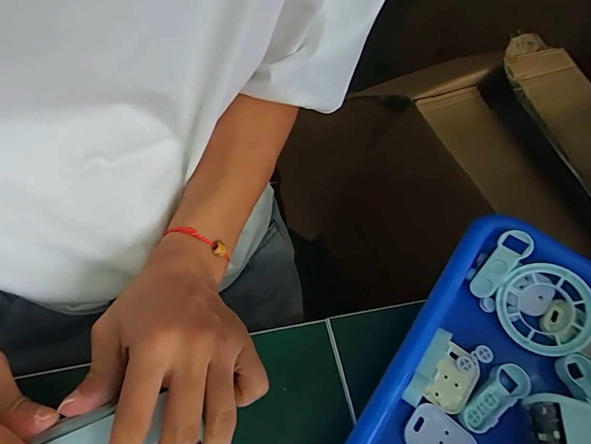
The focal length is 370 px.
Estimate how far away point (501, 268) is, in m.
0.235
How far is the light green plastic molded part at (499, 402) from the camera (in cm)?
21.5
